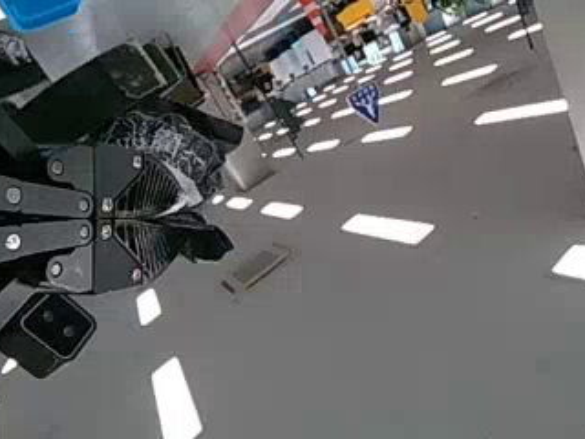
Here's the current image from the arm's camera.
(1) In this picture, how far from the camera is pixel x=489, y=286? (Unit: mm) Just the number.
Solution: 2435
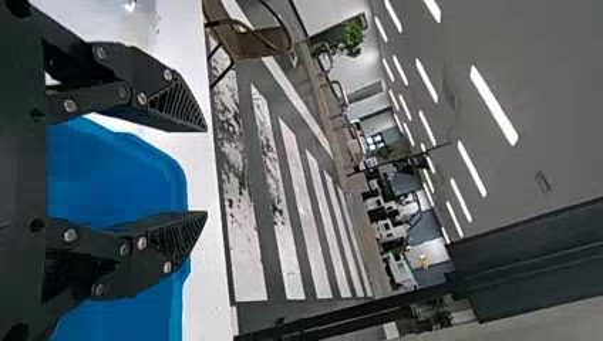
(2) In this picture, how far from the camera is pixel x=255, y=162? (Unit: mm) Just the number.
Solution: 2734
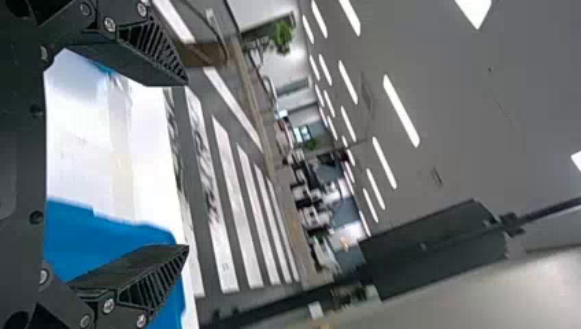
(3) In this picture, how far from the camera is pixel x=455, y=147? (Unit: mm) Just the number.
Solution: 3497
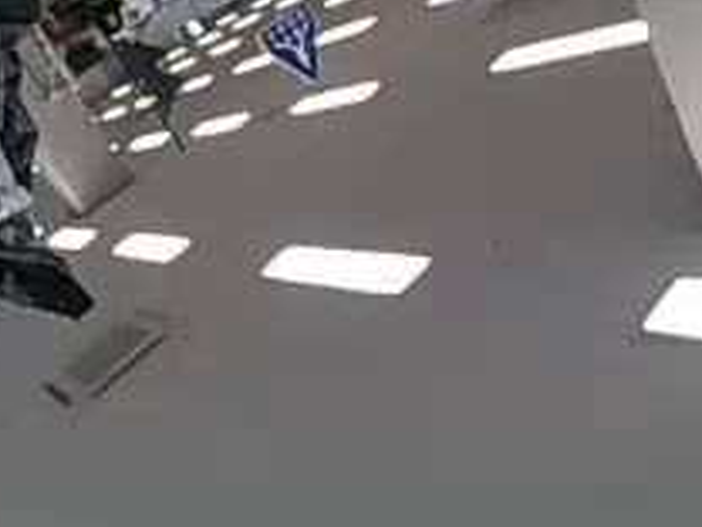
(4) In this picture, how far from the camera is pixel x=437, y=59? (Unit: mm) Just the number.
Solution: 5731
